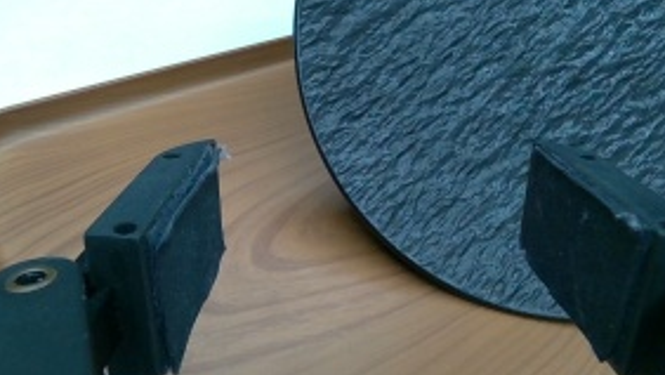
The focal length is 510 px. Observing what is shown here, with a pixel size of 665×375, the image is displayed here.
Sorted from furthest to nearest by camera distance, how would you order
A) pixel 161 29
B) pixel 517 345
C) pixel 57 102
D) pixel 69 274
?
pixel 161 29 > pixel 57 102 > pixel 517 345 > pixel 69 274

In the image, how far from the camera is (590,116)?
0.638 feet

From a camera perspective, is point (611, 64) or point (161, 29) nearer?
point (611, 64)

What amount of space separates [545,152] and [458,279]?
97 millimetres

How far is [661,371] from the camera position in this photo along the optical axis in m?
0.078

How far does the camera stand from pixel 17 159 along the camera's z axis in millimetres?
208

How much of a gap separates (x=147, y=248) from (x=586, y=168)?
0.075m

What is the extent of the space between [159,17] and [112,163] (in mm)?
139

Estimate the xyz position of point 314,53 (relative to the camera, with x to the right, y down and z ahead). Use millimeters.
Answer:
(-6, -50, 191)

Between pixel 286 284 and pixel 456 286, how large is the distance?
61mm

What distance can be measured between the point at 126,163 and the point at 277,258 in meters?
0.079

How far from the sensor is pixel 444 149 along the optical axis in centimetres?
19.2

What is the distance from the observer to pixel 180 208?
0.272 feet

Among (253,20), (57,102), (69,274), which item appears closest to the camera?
(69,274)

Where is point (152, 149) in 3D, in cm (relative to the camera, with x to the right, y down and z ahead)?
(-7.8, -1.6, 22.3)

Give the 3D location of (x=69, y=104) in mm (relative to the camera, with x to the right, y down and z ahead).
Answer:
(-116, -37, 228)

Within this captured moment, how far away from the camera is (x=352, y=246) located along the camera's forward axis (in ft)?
0.649

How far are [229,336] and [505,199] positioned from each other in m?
0.110

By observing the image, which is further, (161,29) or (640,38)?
(161,29)

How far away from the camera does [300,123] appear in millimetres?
250

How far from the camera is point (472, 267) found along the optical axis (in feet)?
0.616

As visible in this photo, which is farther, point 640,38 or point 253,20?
point 253,20

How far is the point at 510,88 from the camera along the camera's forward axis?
0.634 ft
